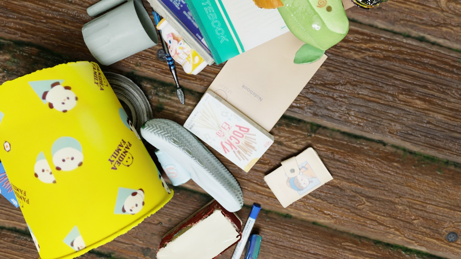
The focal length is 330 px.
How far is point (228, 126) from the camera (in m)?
0.620
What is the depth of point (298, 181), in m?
0.644
